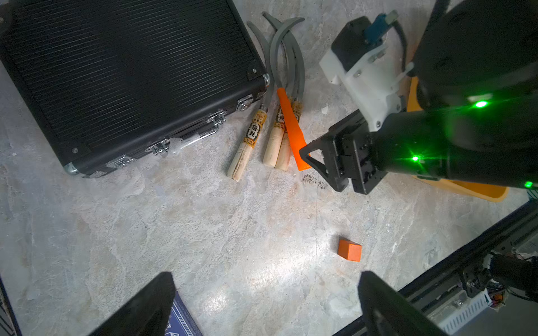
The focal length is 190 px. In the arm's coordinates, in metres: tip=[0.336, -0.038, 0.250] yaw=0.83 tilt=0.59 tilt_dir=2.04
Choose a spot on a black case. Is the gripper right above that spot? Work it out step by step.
Black case: pixel (125, 76)
Going straight down, the gripper lands at: (232, 213)
Gap right in the image ≈ -0.146 m
Gap up in the image ≈ 0.178 m
Image right, in the arm's axes = (cos(yaw), sin(yaw)) = (cos(0.83), sin(0.83)) = (0.675, 0.738)
Image up, in the arm's axes = (-sin(yaw), cos(yaw)) = (-0.738, 0.675)
Move = gap right × image right + gap up × image up = -0.146 × (0.675, 0.738) + 0.178 × (-0.738, 0.675) = (-0.230, 0.012) m
New position = tip + move = (0.336, -0.038) + (-0.230, 0.012) = (0.106, -0.026) m
Distance to move = √((-0.230)² + 0.012²) = 0.230 m
Lined up (within 0.02 m)? 0.230 ≥ 0.02, so no
